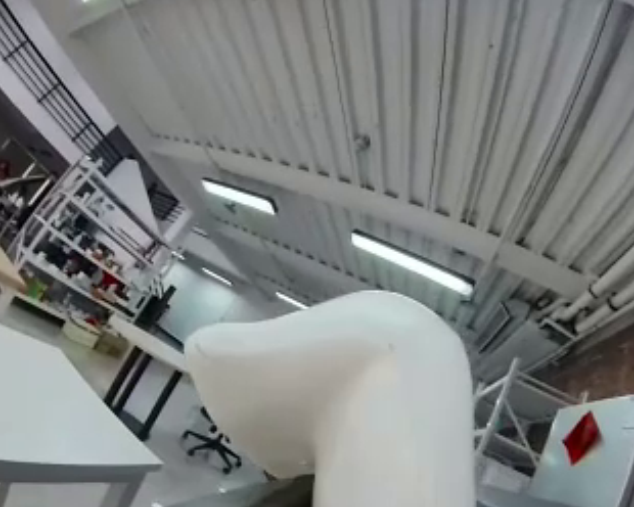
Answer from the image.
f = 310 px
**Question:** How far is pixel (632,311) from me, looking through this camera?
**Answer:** 1464 mm.

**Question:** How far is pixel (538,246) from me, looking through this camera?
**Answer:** 2050 mm.

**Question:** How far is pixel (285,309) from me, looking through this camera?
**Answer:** 5433 mm.

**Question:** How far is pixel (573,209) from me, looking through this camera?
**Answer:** 1661 mm.

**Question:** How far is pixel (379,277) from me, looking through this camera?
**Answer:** 4139 mm.

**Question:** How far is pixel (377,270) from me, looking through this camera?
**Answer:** 4016 mm.

